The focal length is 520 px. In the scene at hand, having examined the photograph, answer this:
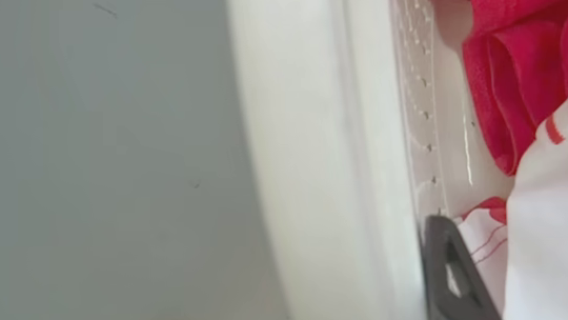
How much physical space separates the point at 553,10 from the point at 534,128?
0.036 m

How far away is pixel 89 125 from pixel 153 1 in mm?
56

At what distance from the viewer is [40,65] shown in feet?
0.752

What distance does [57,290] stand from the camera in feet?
0.741

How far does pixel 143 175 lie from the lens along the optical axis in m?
0.220

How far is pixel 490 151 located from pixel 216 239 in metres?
0.114

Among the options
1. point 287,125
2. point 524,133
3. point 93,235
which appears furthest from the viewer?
point 93,235

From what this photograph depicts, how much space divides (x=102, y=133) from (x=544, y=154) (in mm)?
170

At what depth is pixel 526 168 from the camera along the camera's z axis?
0.133 metres

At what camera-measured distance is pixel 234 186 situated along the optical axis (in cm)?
21.3

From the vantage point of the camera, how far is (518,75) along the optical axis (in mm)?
145

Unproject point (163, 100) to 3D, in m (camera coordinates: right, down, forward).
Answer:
(-0.047, -0.023, 0.219)

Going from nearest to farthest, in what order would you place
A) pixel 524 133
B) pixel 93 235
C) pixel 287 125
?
pixel 287 125 → pixel 524 133 → pixel 93 235

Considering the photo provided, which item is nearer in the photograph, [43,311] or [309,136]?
[309,136]

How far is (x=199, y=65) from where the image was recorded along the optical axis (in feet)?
0.712

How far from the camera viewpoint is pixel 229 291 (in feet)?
0.694

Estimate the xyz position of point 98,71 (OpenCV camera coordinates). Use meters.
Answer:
(-0.073, -0.035, 0.225)

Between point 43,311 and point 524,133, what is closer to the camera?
point 524,133

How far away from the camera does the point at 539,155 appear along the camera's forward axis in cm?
13.0

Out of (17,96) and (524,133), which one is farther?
(17,96)

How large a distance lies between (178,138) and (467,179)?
0.117m

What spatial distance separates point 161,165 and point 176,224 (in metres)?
0.024

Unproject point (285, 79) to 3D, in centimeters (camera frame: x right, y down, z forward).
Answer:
(0.0, -0.8, 5.2)
